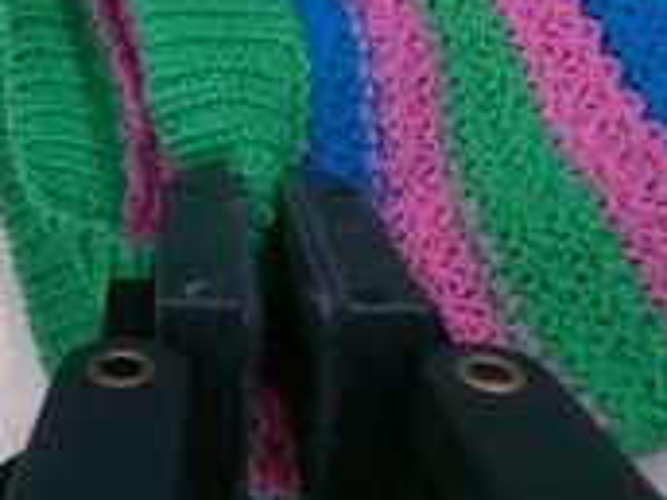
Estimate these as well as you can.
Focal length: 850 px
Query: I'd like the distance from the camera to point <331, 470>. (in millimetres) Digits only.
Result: 80
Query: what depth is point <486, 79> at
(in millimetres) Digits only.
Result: 116
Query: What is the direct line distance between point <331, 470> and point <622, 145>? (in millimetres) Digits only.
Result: 55
